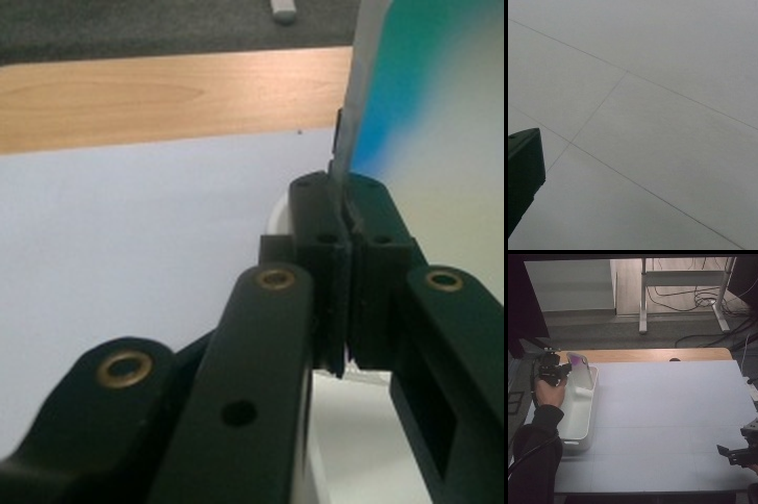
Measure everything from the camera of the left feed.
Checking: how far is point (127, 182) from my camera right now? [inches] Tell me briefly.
From the lens, point (127, 182) is about 10.3 in away.
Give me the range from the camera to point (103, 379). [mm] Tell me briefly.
Measured from the camera, point (103, 379) is 63 mm away.
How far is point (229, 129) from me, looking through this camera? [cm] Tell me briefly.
Measured from the camera, point (229, 129) is 30.9 cm away.
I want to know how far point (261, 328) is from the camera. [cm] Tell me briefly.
Point (261, 328) sits 6.9 cm from the camera.
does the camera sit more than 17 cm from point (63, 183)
yes
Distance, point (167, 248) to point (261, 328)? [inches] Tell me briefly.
The segment joining point (167, 248) and point (261, 328) has a length of 7.1 in.
